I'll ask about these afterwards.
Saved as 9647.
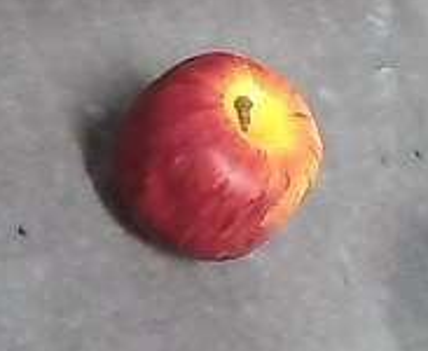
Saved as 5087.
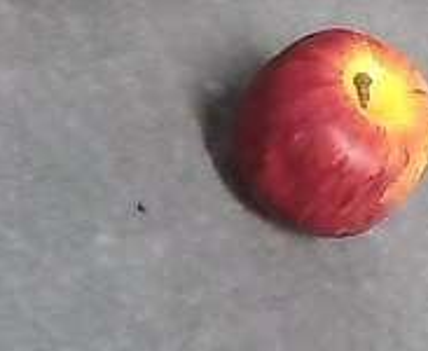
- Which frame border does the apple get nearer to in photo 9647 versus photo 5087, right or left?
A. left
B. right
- A.
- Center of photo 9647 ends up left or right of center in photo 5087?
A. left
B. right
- B.
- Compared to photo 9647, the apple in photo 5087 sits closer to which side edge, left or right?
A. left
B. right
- B.
